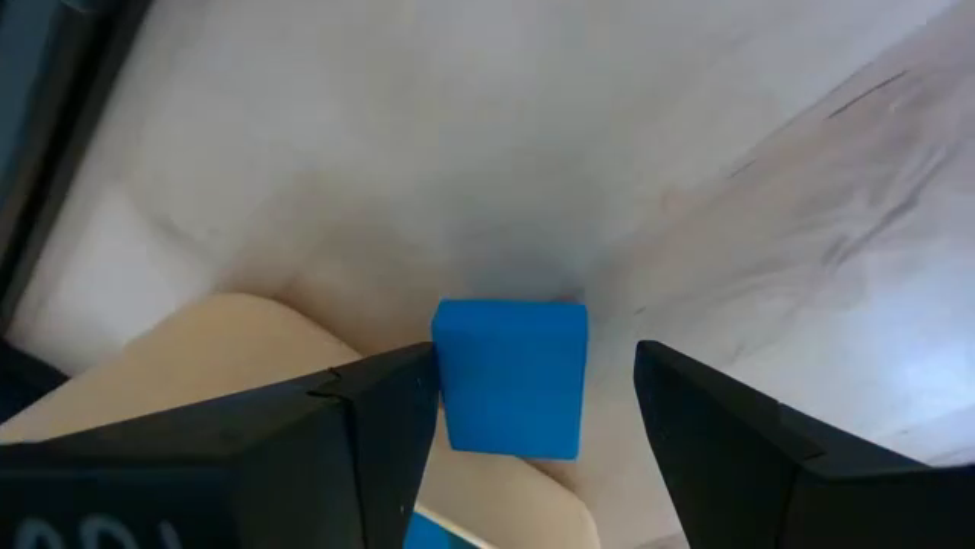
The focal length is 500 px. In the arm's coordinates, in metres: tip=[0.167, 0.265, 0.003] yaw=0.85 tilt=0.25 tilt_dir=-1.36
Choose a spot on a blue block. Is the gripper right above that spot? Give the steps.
Blue block: pixel (509, 342)
Going straight down, the gripper lands at: (538, 365)
Offset right in the image ≈ -0.006 m
Offset up in the image ≈ 0.012 m
Image right, in the arm's axes = (cos(yaw), sin(yaw)) = (cos(0.85), sin(0.85)) = (0.660, 0.751)
Image up, in the arm's axes = (-sin(yaw), cos(yaw)) = (-0.751, 0.660)
Move = offset right * image right + offset up * image up = -0.006 * (0.660, 0.751) + 0.012 * (-0.751, 0.660) = (-0.013, 0.003) m
Goal = tip + move = (0.167, 0.265) + (-0.013, 0.003) = (0.154, 0.268) m
Length of the move = sqrt((-0.013)^2 + 0.003^2) = 0.013 m
Lined up (within 0.02 m)? 0.013 < 0.02, so yes
